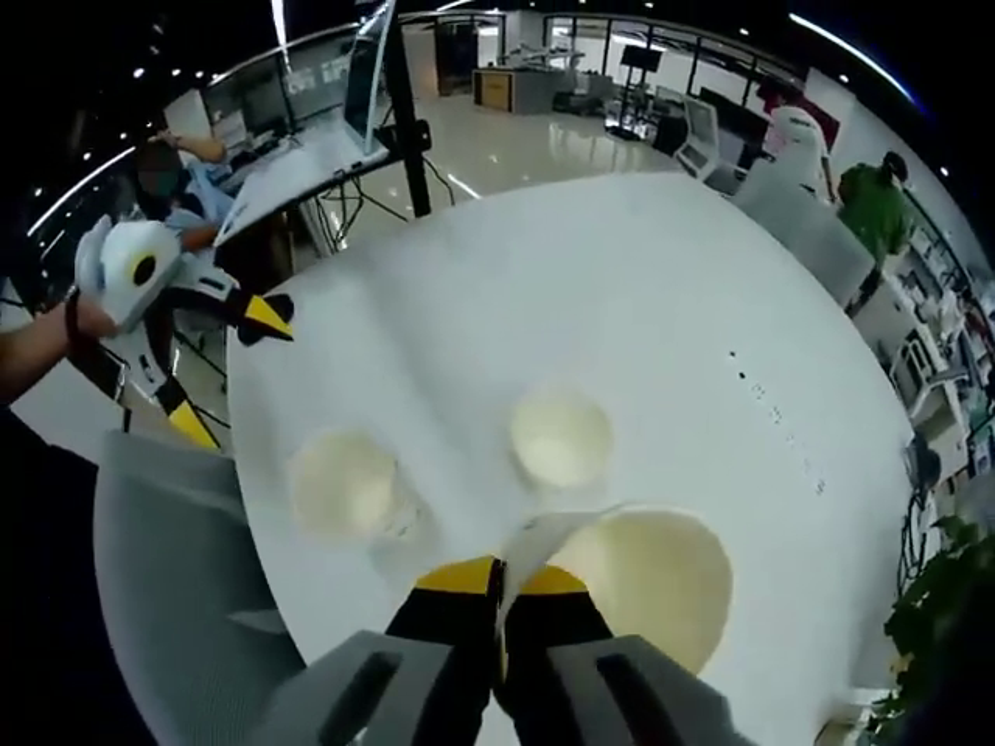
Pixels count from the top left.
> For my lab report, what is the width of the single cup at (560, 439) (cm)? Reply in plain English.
Edge to edge, the single cup at (560, 439) spans 6.9 centimetres.
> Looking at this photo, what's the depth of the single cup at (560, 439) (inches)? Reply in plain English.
Measured from the camera, the single cup at (560, 439) is 8.6 inches away.
